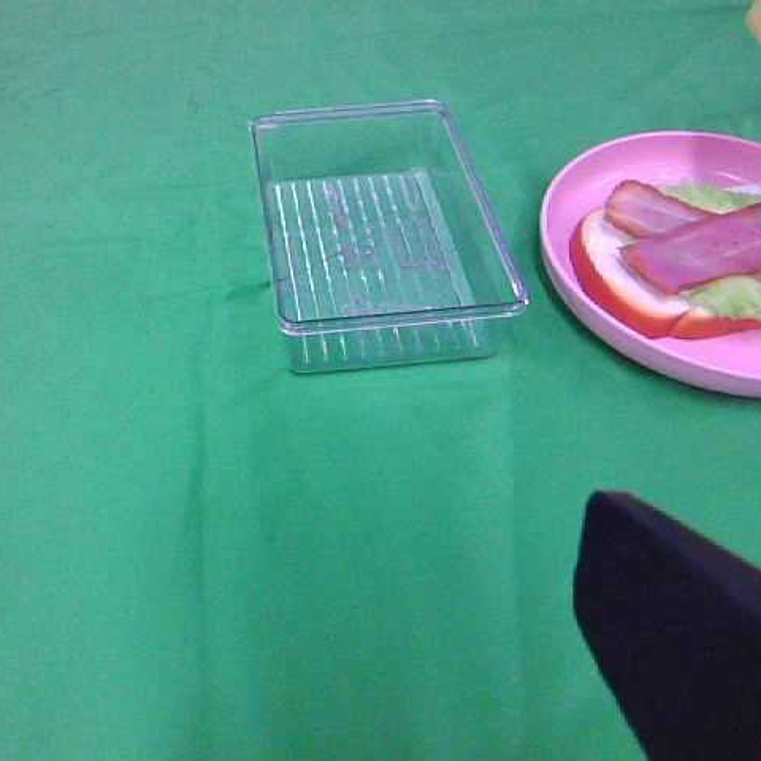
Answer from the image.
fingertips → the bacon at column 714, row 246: 44 centimeters
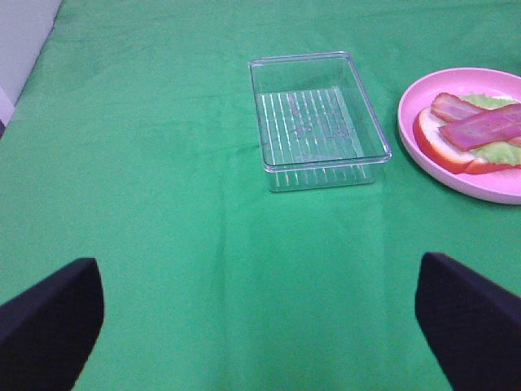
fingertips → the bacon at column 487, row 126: 44 centimeters
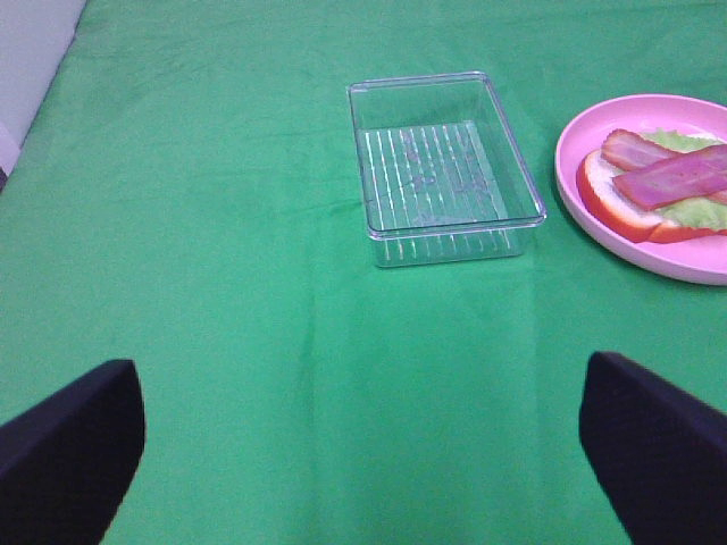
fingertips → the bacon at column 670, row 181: 43 centimeters
